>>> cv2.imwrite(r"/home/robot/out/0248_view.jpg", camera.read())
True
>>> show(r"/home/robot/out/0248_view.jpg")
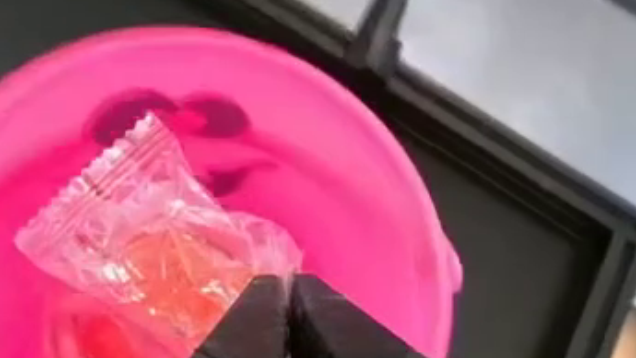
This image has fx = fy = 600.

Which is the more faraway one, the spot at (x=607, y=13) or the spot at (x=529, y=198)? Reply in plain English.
The spot at (x=607, y=13), by depth.
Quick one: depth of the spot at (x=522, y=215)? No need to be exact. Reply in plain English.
The spot at (x=522, y=215) sits about 328 mm away.
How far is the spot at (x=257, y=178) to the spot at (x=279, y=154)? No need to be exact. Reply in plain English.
16 mm or so.
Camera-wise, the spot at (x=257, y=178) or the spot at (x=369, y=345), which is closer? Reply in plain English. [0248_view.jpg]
The spot at (x=369, y=345) is in front.
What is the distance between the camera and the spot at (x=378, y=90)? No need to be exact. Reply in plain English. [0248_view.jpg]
Close to 324 mm.
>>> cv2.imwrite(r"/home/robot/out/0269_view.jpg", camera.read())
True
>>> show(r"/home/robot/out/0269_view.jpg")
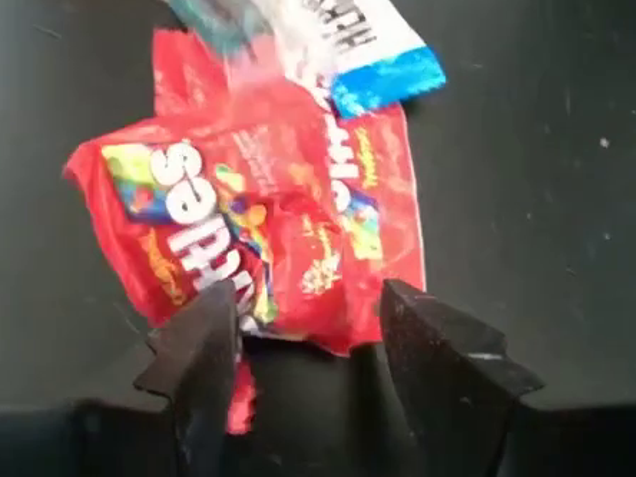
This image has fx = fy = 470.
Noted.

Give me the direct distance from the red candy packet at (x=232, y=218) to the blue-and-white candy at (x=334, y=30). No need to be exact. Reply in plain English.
Around 70 mm.
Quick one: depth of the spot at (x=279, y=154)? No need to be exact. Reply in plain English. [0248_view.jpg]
Roughly 214 mm from the viewpoint.
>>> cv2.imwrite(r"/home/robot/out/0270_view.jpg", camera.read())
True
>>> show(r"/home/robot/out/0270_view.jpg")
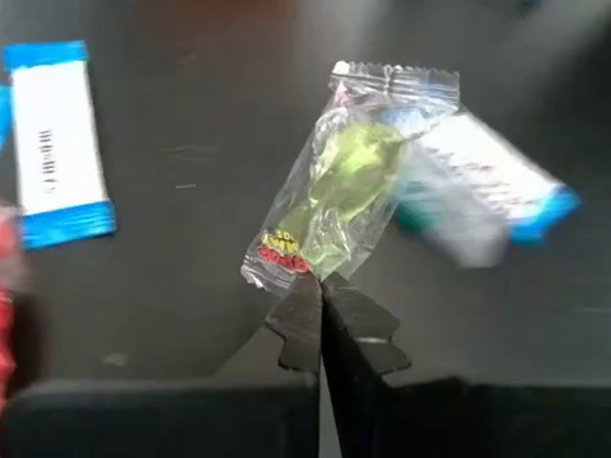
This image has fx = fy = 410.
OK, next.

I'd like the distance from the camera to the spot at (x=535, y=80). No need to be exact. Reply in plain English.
The camera is 247 mm from the spot at (x=535, y=80).
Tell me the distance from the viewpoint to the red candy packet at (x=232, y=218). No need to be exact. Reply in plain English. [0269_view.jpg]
The red candy packet at (x=232, y=218) sits about 108 mm away.
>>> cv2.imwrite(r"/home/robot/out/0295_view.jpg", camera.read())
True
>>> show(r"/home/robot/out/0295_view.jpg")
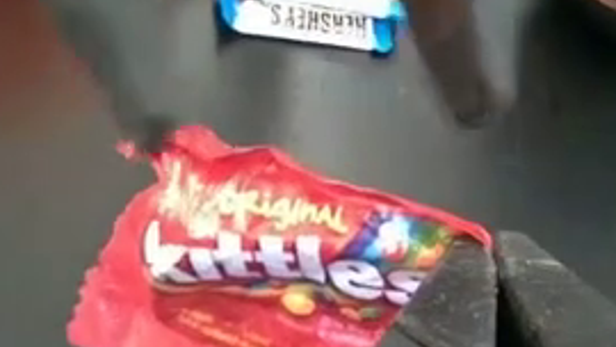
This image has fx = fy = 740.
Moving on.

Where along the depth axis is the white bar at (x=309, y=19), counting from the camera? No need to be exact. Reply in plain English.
Roughly 385 mm.
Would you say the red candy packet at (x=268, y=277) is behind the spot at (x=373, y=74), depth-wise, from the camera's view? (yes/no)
No.
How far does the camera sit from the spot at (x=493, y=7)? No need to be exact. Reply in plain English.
I'd estimate 133 mm.
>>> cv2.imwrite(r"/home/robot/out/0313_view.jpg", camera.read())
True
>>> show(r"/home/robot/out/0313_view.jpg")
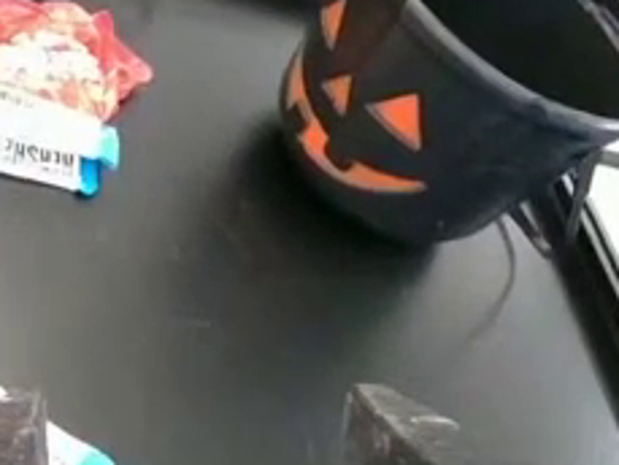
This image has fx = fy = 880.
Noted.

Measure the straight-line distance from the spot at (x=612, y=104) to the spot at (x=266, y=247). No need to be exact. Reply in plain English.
I'd say 197 mm.
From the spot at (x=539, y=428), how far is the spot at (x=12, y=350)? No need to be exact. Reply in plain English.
The distance is about 297 mm.
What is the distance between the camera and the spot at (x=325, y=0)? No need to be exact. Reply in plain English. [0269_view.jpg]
142 mm, roughly.
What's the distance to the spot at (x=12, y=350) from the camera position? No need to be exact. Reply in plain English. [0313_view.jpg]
It's about 361 mm away.
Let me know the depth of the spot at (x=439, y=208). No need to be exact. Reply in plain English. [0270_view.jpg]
I'd say 199 mm.
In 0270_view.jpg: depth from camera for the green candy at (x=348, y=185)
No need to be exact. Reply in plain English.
121 mm, roughly.
